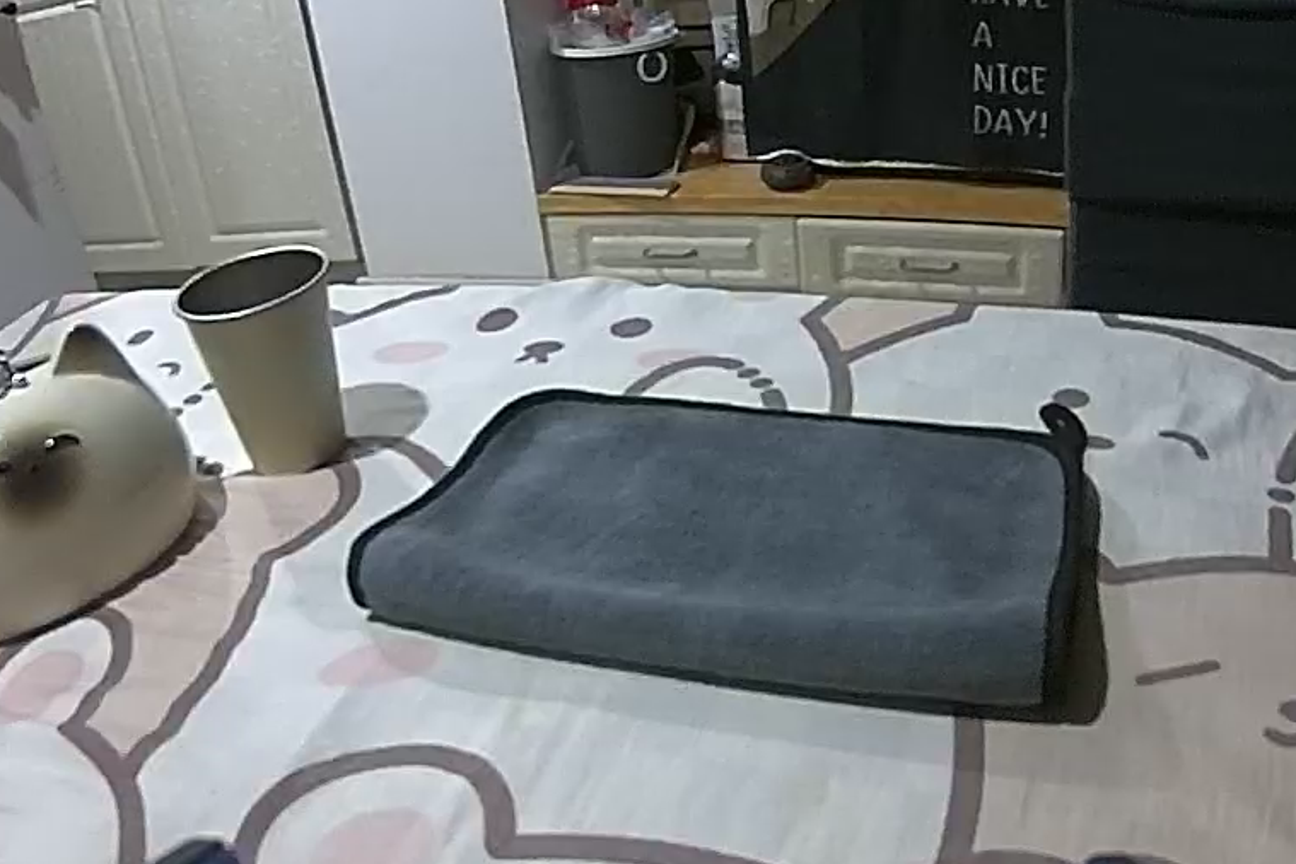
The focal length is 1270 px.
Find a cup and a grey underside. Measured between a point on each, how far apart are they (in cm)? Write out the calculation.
Cup: at (256, 315), depth ≈ 58.8 cm
Grey underside: at (675, 538), depth ≈ 54.5 cm
Gap across the image ≈ 23.1 cm
Depth gap = 58.8 - 54.5 = 4.3 cm
Straight-line distance = √(gap across the image² + depth gap²) = √(23.1² + 4.3²) = 23.5 cm
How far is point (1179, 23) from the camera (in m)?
1.072
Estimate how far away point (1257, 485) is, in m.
0.547
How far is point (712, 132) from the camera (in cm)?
243.5
